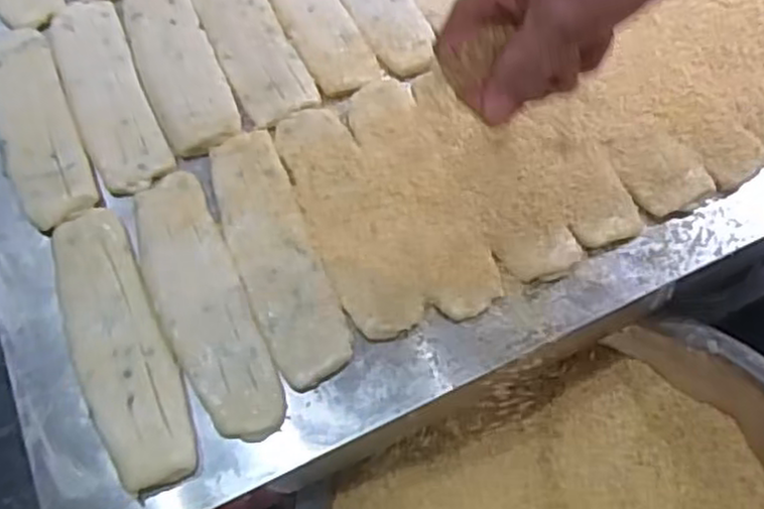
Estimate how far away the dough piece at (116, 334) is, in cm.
44.9
